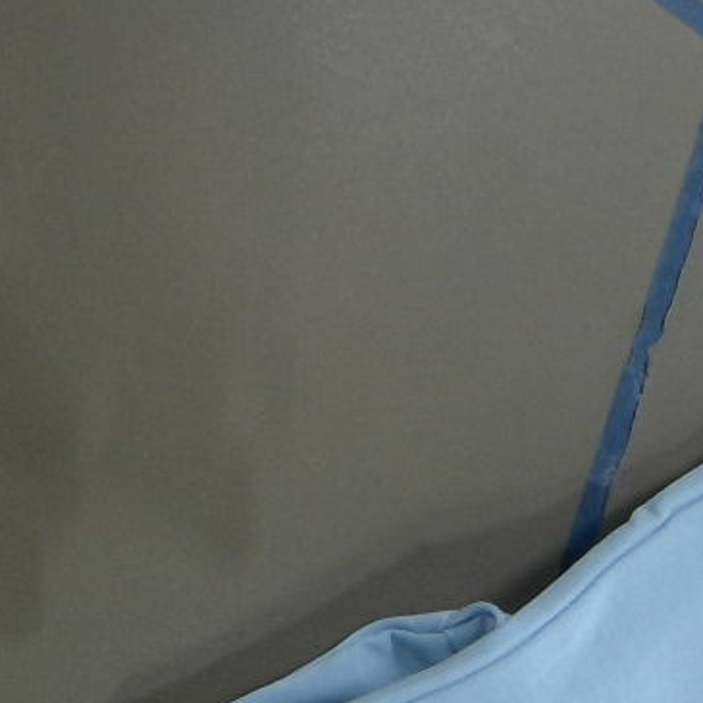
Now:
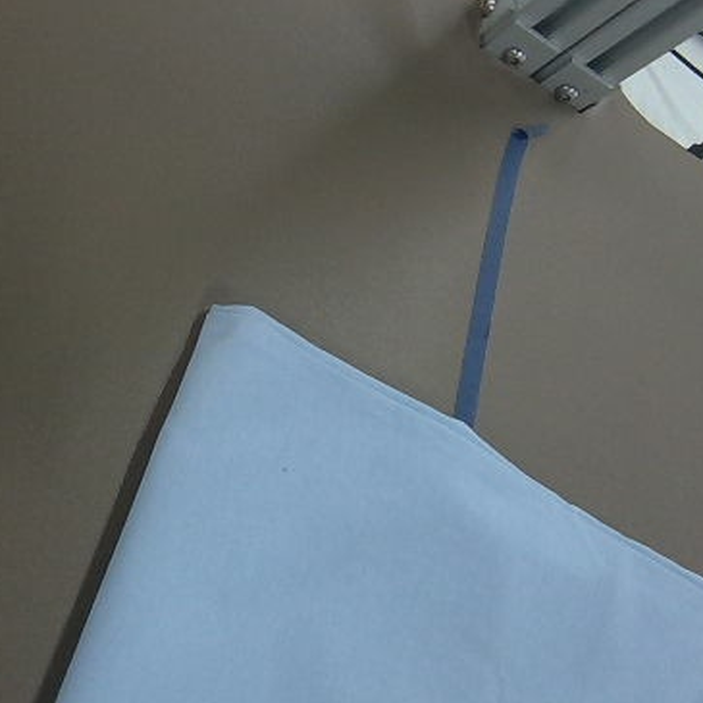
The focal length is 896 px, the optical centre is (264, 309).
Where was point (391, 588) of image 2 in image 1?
out of view
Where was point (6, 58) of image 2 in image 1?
out of view
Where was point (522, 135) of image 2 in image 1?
out of view
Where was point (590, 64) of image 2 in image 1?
out of view
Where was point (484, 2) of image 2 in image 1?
out of view
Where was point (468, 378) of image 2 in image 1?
out of view
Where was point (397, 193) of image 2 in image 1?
out of view
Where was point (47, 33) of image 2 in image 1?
out of view
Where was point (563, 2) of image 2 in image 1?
out of view
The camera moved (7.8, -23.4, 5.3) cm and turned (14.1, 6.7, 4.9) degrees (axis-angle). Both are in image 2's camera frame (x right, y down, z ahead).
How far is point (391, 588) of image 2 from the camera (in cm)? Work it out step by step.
Match in image 1: out of view, so can't triangulate
Estimated depth ≈ 30.4 cm
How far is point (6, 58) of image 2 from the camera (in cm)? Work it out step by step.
Match in image 1: out of view, so can't triangulate
Estimated depth ≈ 29.7 cm
